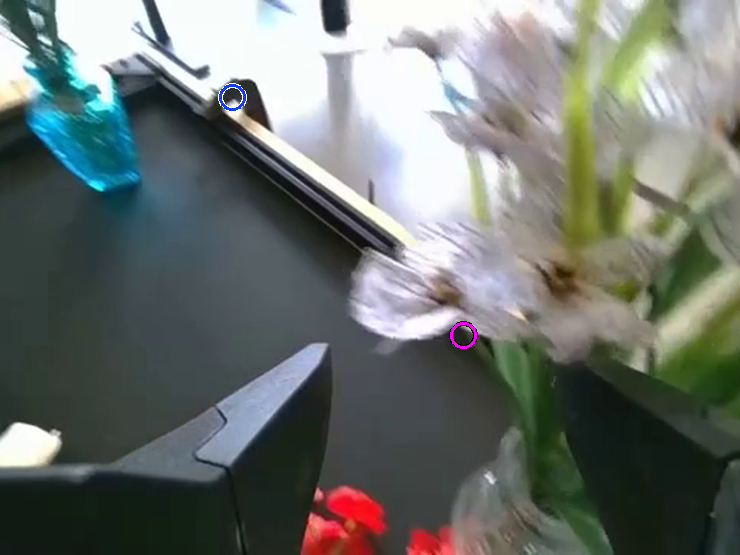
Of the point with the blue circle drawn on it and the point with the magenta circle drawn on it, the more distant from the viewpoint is the point with the blue circle drawn on it.
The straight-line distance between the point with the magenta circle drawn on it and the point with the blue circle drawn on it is 37.3 centimetres.
